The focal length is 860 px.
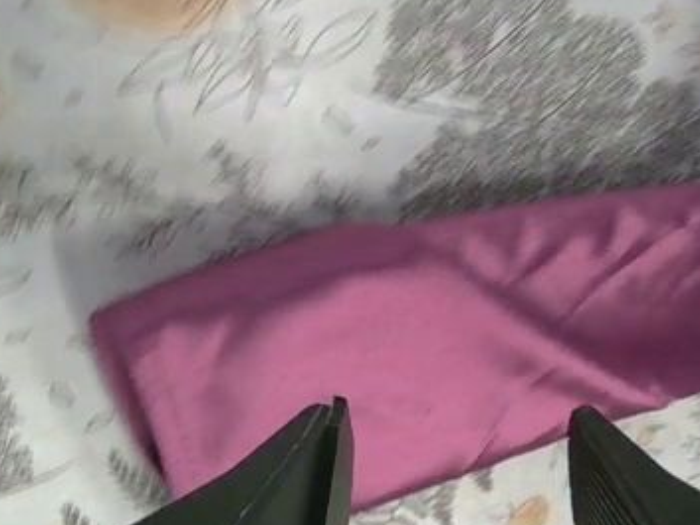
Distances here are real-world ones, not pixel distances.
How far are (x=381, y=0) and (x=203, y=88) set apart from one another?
0.164 ft

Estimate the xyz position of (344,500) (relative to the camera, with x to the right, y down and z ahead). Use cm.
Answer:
(-0.1, 3.8, 13.4)

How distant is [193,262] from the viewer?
0.22 metres

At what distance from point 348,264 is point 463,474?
0.10m

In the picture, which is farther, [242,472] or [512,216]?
[512,216]

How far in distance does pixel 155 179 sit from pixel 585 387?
146 mm

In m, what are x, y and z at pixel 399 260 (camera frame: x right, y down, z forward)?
(0.013, 0.000, 0.220)

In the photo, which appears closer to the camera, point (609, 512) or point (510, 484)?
point (609, 512)

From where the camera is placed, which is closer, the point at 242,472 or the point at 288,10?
the point at 242,472

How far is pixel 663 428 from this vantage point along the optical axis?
31.6 centimetres

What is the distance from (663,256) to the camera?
0.848 ft

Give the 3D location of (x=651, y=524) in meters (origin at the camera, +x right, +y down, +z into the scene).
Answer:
(0.031, 0.027, 0.084)

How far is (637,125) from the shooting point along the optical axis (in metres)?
0.26

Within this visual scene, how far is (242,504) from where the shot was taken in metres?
0.10

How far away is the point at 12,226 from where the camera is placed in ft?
0.65

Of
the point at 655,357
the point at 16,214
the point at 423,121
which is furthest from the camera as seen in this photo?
the point at 655,357

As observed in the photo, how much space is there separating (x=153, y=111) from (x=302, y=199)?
4.3cm

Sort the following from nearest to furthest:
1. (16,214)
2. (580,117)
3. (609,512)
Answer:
(609,512)
(16,214)
(580,117)

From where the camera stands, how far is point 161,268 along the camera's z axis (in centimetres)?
21.6

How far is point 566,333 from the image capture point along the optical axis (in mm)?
256

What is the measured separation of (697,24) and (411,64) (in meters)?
0.10

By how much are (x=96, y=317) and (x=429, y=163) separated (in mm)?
95

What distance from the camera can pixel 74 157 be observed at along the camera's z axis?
200 mm
